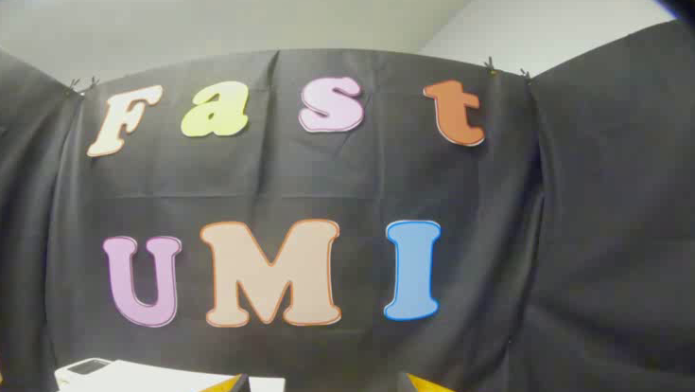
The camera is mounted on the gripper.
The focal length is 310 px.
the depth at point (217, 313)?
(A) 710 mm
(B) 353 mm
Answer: (A) 710 mm
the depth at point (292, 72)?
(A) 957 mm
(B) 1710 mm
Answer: (A) 957 mm
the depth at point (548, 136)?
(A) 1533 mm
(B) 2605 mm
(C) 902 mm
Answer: (C) 902 mm
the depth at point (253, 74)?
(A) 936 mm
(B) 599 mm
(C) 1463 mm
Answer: (A) 936 mm
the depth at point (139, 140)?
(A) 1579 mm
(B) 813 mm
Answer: (B) 813 mm
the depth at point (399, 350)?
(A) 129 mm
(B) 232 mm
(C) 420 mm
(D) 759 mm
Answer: (D) 759 mm
